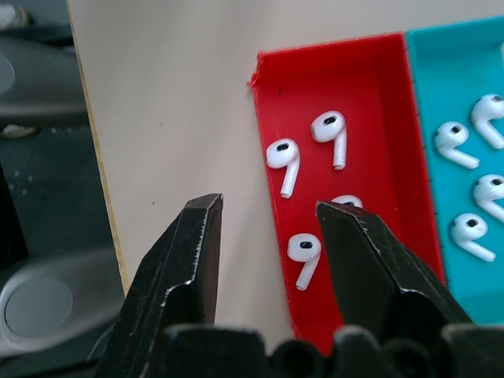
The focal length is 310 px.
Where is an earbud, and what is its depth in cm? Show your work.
Position in the image: (305, 247)
Edges: (304, 233), (304, 290)
Apparent size = 290 - 233 = 57 px
Actual size ≈ 2.9 cm
Depth = focal length · actual size / apparent size = 310 · 2.9 / 57 = 15.8 cm
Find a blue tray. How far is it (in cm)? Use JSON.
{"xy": [457, 67], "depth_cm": 16.7}
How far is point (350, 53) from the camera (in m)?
0.15
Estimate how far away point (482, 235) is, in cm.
15.8
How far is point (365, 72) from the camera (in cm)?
17.0
